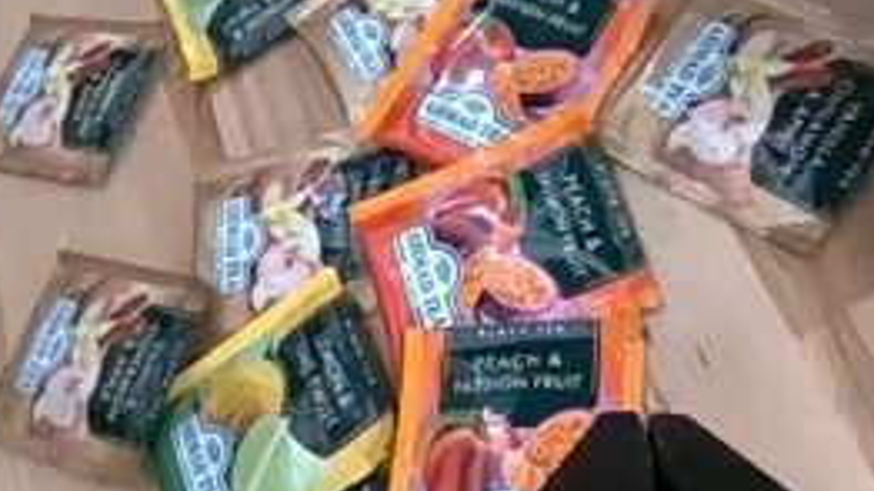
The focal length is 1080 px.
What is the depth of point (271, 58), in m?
0.373
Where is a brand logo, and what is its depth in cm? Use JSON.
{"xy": [688, 81], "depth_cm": 30.6}
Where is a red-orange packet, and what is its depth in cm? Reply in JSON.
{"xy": [518, 55], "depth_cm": 32.9}
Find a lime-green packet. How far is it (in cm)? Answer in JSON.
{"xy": [281, 405], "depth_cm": 30.3}
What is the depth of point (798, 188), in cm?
28.1
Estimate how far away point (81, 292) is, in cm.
35.2
